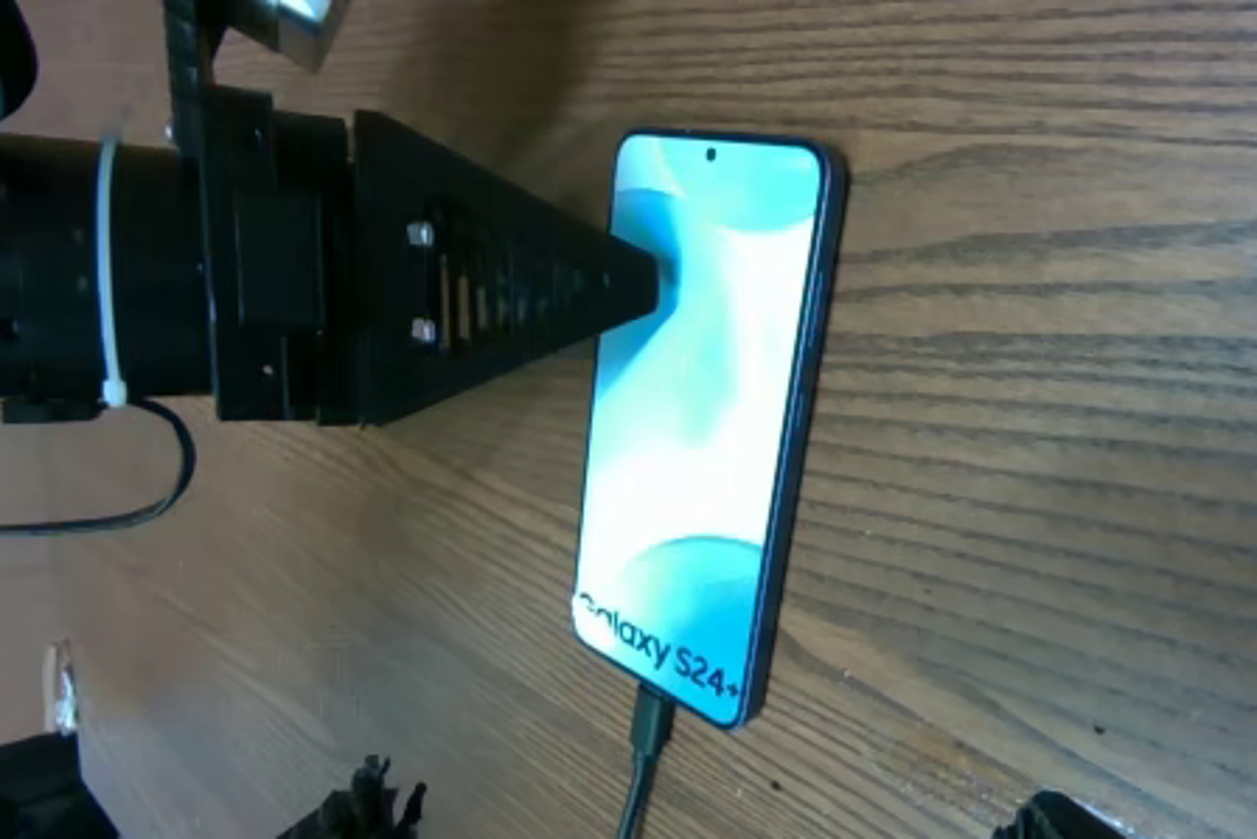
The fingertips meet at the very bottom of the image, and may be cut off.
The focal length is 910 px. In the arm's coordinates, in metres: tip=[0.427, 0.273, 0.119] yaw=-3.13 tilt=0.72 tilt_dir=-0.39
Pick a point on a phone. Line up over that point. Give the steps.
Phone: at (728, 200)
Spot straight below the gripper: (1107, 589)
Gap right in the image: about -0.095 m
Gap up in the image: about 0.086 m
Image right, in the arm's axes = (cos(yaw), sin(yaw)) = (cos(-3.13), sin(-3.13)) = (-1.000, -0.012)
Image up, in the arm's axes = (-sin(yaw), cos(yaw)) = (0.012, -1.000)
Move = gap right * image right + gap up * image up = -0.095 * (-1.000, -0.012) + 0.086 * (0.012, -1.000) = (0.096, -0.085) m
New position = tip + move = (0.427, 0.273) + (0.096, -0.085) = (0.523, 0.188) m
Distance to move = sqrt(0.096^2 + (-0.085)^2) = 0.128 m
Lined up already (within 0.02 m)? 0.128 >= 0.02, so no
